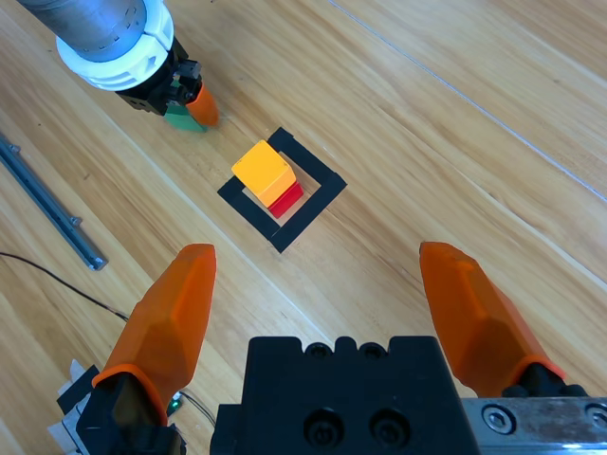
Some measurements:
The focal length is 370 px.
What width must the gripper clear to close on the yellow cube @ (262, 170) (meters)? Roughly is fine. 0.05 m
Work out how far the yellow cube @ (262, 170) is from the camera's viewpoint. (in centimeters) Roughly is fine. 33 cm
